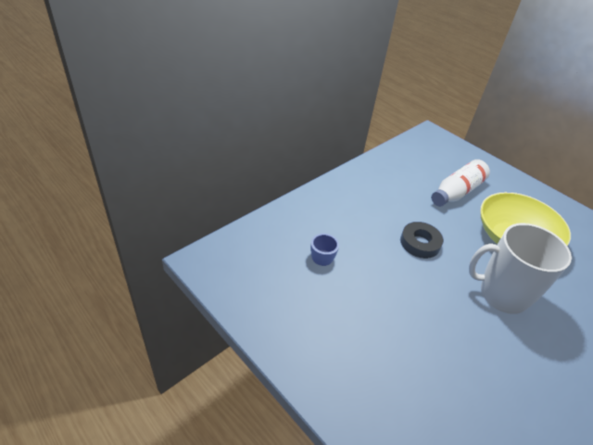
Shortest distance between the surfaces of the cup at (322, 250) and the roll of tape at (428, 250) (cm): 12.2 centimetres
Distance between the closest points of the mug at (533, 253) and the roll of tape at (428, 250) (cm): 6.7 centimetres
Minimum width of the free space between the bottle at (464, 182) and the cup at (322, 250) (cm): 23.6 centimetres
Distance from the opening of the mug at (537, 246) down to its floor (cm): 11.1 centimetres
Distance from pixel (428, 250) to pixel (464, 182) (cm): 18.8 centimetres
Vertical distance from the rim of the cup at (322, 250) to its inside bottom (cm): 3.3 centimetres
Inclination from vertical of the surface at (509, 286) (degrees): 3°
